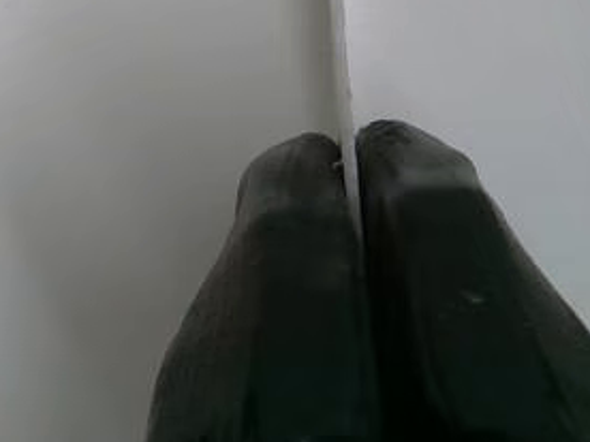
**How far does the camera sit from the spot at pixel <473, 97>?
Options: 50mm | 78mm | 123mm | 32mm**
123mm

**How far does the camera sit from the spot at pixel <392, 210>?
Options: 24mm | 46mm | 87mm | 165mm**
87mm

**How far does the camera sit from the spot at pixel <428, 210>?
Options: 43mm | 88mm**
88mm

